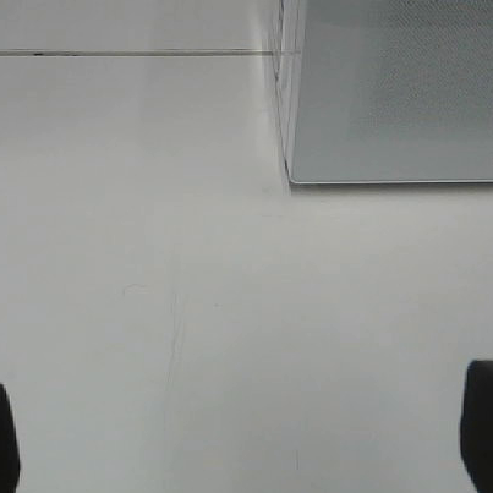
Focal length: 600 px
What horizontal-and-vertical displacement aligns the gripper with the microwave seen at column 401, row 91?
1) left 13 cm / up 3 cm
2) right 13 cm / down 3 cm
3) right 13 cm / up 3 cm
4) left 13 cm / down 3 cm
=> 3)
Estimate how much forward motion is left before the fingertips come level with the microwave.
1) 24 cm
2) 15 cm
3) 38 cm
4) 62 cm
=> 3)
